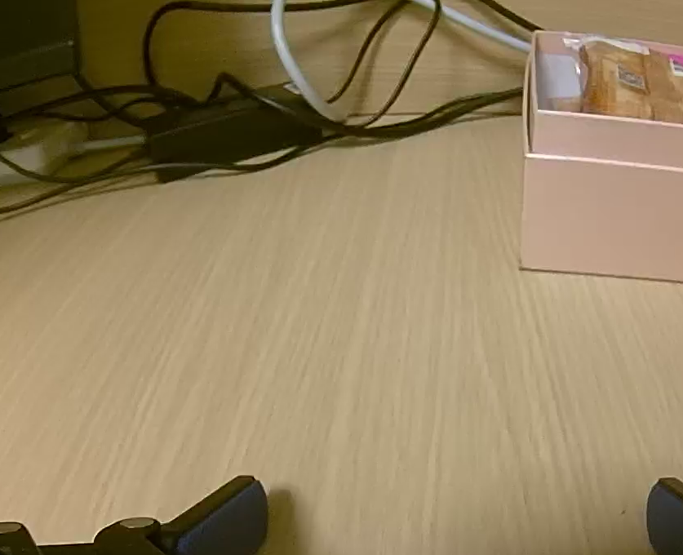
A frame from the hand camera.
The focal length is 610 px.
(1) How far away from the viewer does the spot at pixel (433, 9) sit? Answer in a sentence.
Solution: It's 38.0 centimeters away.
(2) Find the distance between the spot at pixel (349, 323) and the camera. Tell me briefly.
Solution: Looks like 23.3 centimeters.
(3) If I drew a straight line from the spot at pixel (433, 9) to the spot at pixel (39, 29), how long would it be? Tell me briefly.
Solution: Roughly 24.2 centimeters in a straight line.
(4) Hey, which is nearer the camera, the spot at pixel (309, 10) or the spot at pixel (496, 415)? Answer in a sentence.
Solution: The nearer one is the spot at pixel (496, 415).
